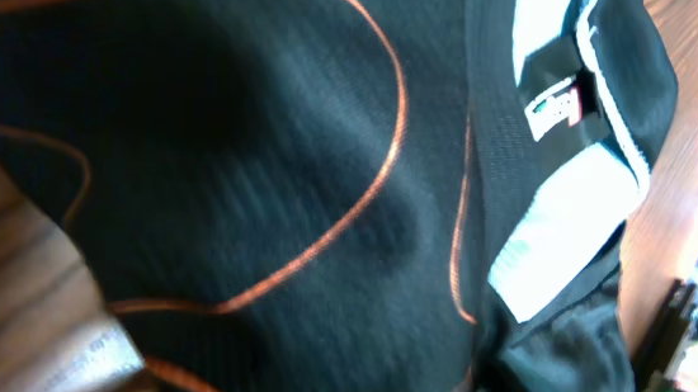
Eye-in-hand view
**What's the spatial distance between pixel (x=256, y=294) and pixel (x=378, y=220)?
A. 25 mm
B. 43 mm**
A

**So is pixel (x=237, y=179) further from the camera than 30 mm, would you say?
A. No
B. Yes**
B

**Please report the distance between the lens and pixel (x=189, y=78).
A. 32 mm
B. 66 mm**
B

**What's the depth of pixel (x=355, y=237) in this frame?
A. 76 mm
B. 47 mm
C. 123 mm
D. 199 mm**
A

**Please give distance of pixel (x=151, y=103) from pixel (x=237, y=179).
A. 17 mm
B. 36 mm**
A

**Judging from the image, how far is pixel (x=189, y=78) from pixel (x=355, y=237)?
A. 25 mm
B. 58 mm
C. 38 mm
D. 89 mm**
C

